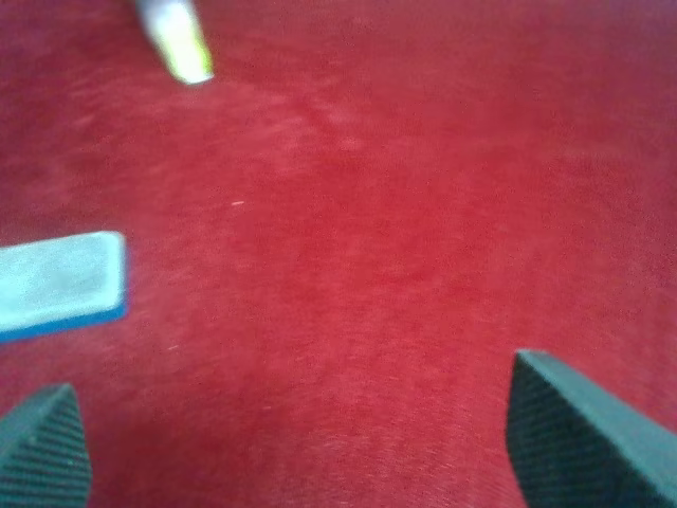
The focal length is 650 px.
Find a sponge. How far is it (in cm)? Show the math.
Pixel: (58, 282)
Opposite edges: (53, 238), (69, 328)
Apparent size = sqrt((69 - 53)^2 + (328 - 238)^2) = 91 px
Actual size: about 5.5 cm
Depth = focal length * actual size / apparent size = 650 * 5.5 / 91 = 39.3 cm
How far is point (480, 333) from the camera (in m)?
0.372
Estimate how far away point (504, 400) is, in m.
0.352
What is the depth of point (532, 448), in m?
0.102
